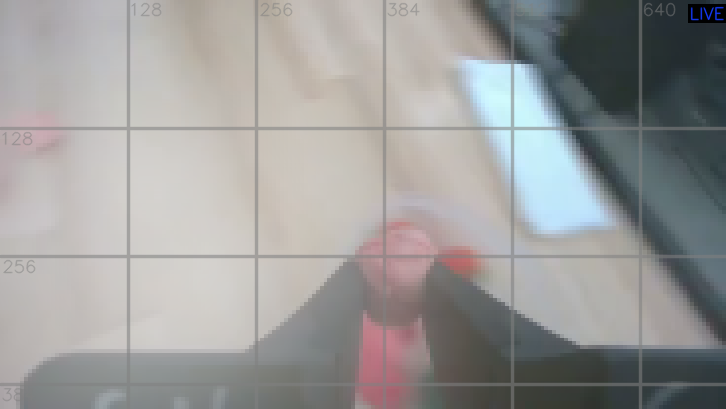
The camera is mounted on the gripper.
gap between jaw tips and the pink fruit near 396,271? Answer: 0.5 in
